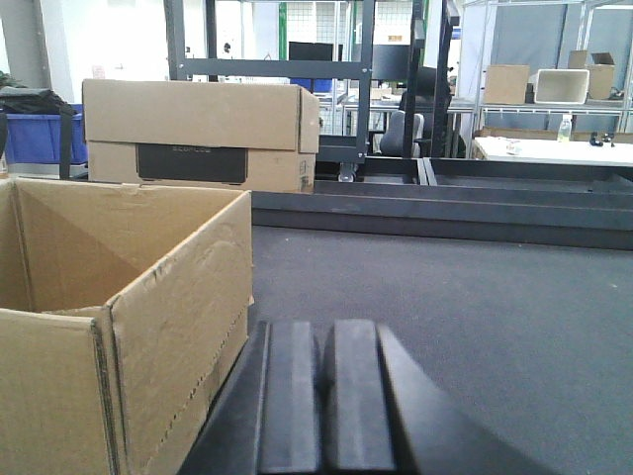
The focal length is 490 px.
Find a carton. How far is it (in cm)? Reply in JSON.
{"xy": [179, 133], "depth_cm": 118.6}
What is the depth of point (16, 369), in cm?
29.9
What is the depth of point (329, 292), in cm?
80.9
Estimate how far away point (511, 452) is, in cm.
6.6
